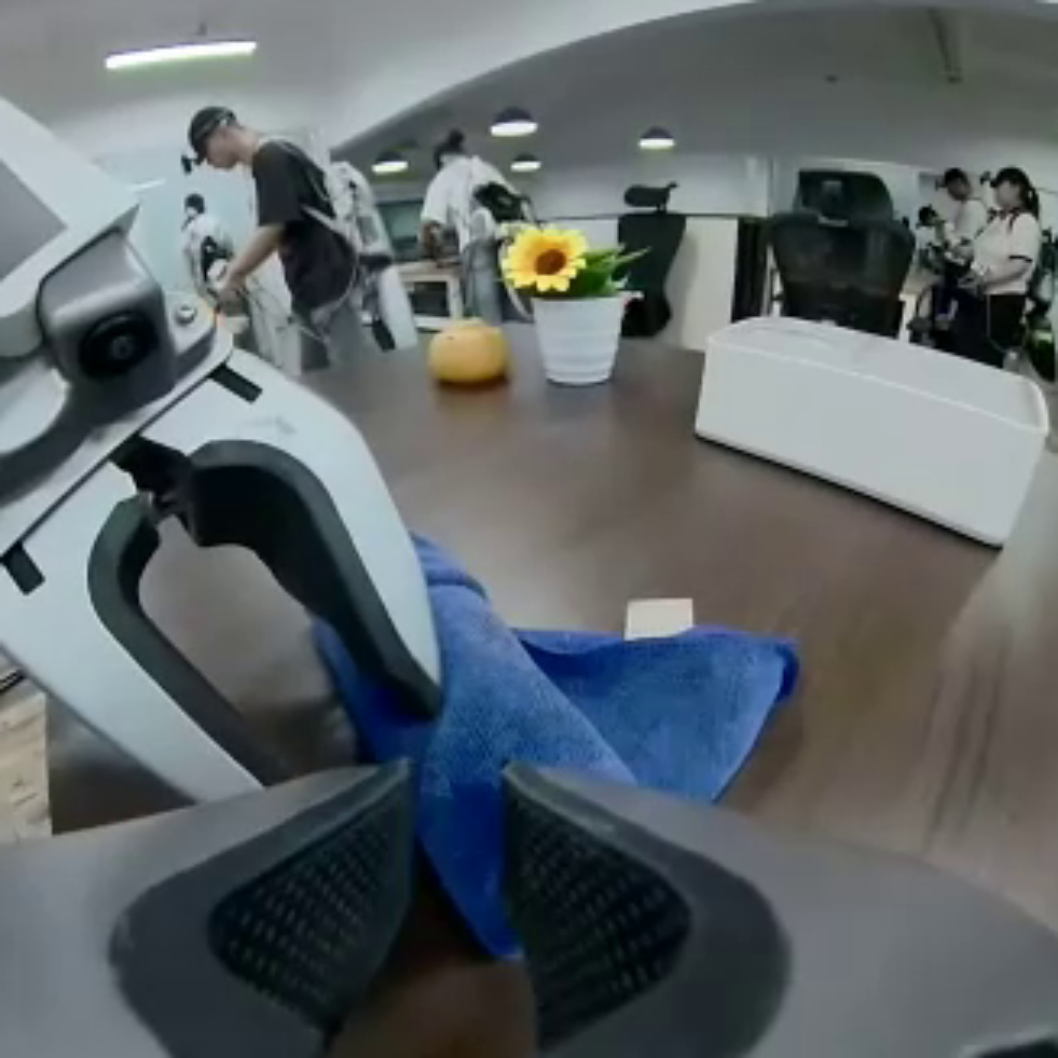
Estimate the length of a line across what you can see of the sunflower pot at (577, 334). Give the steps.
Physical size ≈ 9.0 cm
Edges: (538, 338), (619, 338)
Size in pixels = 619 − 538 = 81 px
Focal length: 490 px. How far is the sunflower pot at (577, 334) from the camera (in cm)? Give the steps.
Distance from the camera = focal length × physical size / size in pixels = 490 × 9.0 / 81 = 54.4 cm
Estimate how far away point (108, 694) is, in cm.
9.3
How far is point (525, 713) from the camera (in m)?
0.131
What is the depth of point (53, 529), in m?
0.094
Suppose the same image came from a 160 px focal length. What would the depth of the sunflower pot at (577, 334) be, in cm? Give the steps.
Distance from the camera = focal length × physical size / size in pixels = 160 × 9.0 / 81 = 17.8 cm
